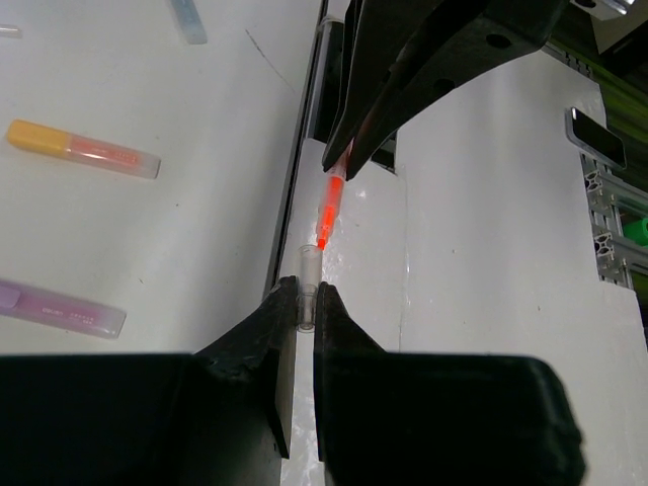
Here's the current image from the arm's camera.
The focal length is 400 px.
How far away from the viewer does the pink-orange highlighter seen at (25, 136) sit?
Roughly 33.1 cm from the viewpoint.
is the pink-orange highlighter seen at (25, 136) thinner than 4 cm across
Yes
